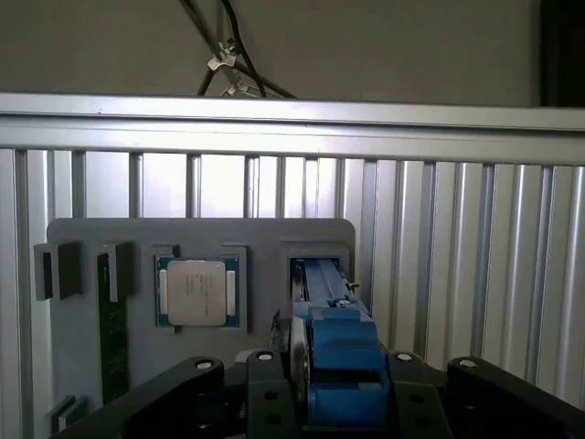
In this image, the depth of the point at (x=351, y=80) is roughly 104.9cm.
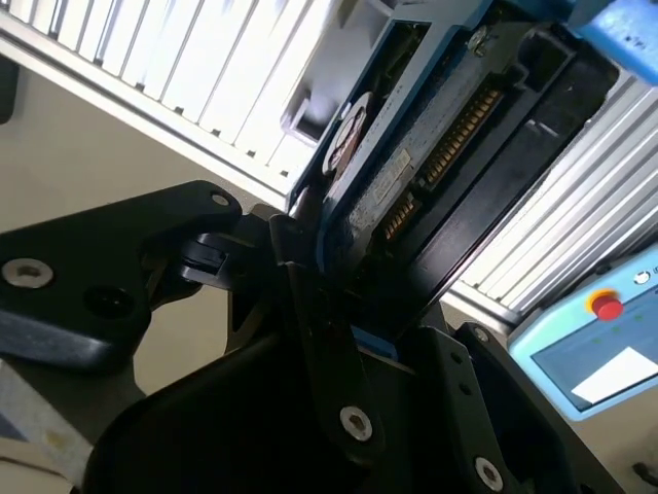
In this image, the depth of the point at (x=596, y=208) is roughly 45.3cm.
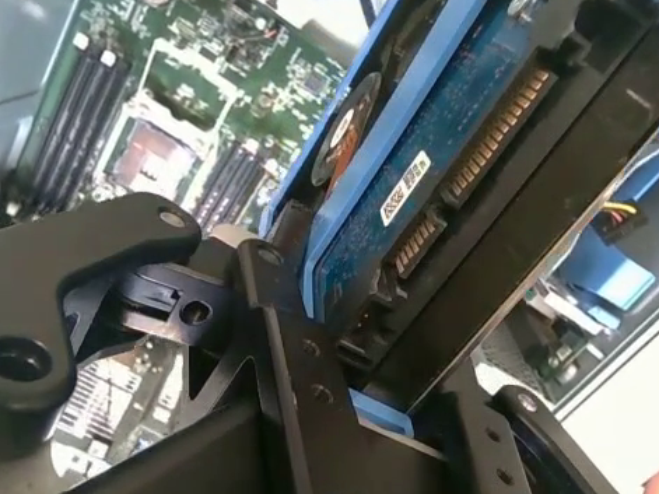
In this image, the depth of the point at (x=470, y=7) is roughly 11.1cm.
